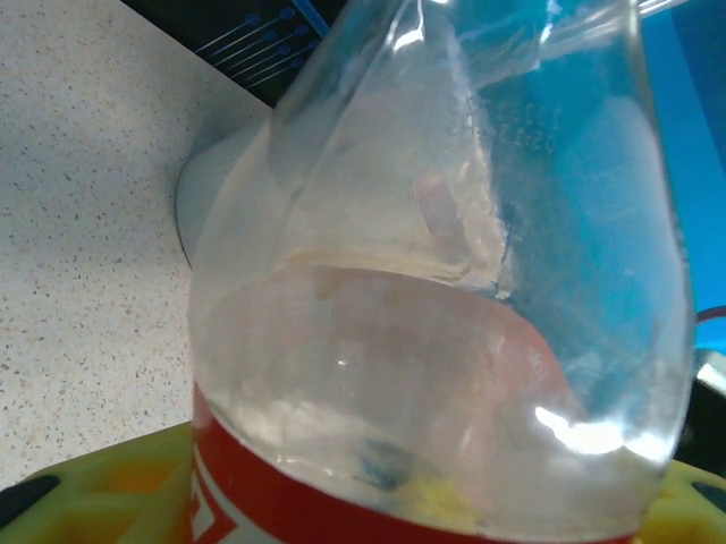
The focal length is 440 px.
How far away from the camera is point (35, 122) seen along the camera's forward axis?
333 millimetres

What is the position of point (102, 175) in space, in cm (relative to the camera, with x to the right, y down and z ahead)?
(-22.5, -8.3, 37.8)

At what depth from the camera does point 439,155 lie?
213 mm

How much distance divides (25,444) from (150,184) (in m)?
0.247

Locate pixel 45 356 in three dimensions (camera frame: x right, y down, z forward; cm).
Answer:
(-21.6, 5.8, 29.7)

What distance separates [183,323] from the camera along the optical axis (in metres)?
0.421

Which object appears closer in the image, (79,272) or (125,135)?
(79,272)

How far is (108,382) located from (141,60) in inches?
13.05

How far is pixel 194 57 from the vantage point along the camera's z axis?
21.69 inches

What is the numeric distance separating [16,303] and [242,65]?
1.466 feet

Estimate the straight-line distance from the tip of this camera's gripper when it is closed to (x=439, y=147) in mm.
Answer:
157

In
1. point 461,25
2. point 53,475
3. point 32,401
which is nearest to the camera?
point 53,475

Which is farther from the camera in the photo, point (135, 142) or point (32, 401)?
point (135, 142)

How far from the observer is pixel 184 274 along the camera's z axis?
0.439 m

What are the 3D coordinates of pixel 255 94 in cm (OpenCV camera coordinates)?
(-16.5, -27.2, 67.6)

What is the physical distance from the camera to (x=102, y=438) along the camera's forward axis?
12.56 inches

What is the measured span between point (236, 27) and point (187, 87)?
0.325ft

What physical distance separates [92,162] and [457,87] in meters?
0.317

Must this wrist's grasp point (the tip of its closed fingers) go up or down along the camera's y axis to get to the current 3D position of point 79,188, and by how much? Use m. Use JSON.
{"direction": "up", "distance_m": 0.101}

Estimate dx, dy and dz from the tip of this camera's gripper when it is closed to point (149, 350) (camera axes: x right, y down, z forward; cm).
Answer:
(-18.4, 3.4, 28.3)

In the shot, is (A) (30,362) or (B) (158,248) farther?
(B) (158,248)

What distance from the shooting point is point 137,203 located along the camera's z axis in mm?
407

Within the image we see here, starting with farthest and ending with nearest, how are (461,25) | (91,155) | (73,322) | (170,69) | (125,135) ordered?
(170,69), (125,135), (91,155), (73,322), (461,25)

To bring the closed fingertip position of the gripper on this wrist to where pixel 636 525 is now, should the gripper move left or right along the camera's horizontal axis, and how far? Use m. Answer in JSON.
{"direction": "right", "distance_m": 0.035}

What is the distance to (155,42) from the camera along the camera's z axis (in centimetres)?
48.8

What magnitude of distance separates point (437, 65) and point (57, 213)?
0.975 feet

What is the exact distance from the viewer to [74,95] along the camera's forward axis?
1.217 ft
